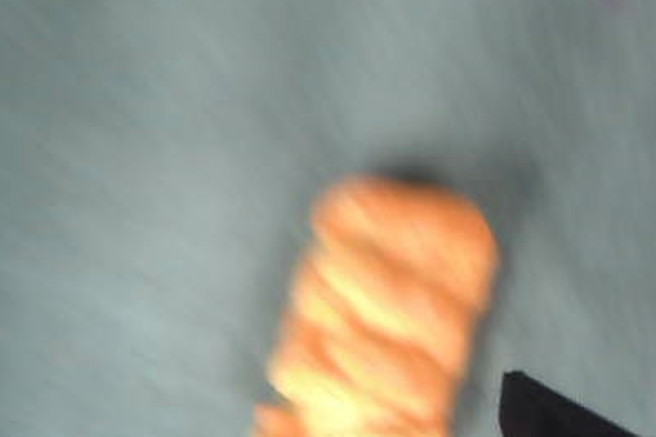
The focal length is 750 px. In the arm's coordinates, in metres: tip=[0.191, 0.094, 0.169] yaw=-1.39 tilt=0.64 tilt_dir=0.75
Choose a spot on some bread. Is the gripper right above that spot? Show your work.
Bread: at (378, 351)
Where the gripper would land: (364, 369)
Offset right in the image: about 0.004 m
Offset up in the image: about 0.006 m
Image right, in the arm's axes = (cos(yaw), sin(yaw)) = (cos(-1.39), sin(-1.39)) = (0.180, -0.984)
Image up, in the arm's axes = (-sin(yaw), cos(yaw)) = (0.984, 0.180)
Move = offset right * image right + offset up * image up = 0.004 * (0.180, -0.984) + 0.006 * (0.984, 0.180) = (0.007, -0.003) m
Target = tip + move = (0.191, 0.094) + (0.007, -0.003) = (0.198, 0.091) m
Distance to move = sqrt(0.007^2 + (-0.003)^2) = 0.008 m
Lined up (within 0.02 m)? 0.008 < 0.02, so yes
